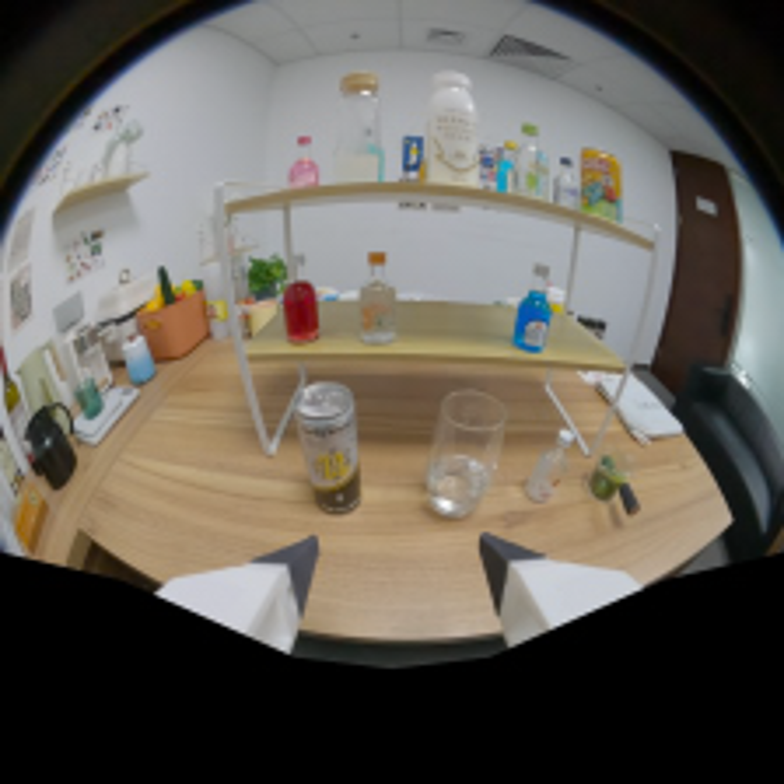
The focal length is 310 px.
> After rotating the image a quarter turn to the right, would the blue bottle located at 533,327 sit below or above the red bottle located at 299,309?
Below
> Reading the image from its left edge, does the red bottle located at 299,309 come later than the blue bottle located at 533,327?
No
